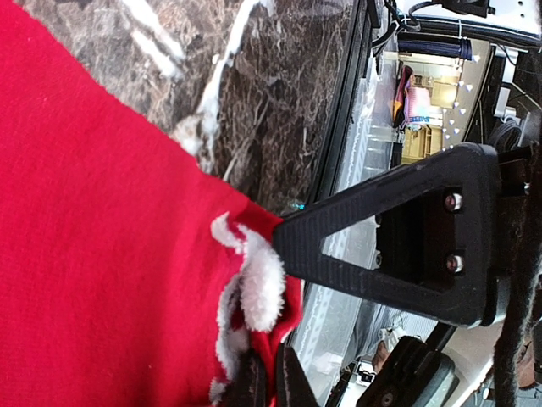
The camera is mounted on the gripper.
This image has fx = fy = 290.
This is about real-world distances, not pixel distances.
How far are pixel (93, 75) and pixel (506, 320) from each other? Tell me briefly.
Straight-line distance, pixel (93, 75) to pixel (506, 320): 138 mm.

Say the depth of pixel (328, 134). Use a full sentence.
From the lens, pixel (328, 134) is about 176 mm away.

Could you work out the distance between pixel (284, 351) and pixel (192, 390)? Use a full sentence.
The estimated distance from pixel (192, 390) to pixel (284, 351) is 30 mm.

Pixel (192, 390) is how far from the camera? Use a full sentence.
Measured from the camera, pixel (192, 390) is 70 mm away.

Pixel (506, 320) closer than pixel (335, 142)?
Yes

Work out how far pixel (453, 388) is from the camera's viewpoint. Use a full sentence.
The camera sees pixel (453, 388) at a depth of 93 mm.

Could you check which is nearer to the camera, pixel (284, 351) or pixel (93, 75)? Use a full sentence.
Weighing pixel (284, 351) against pixel (93, 75) for camera distance, the nearer is pixel (93, 75).

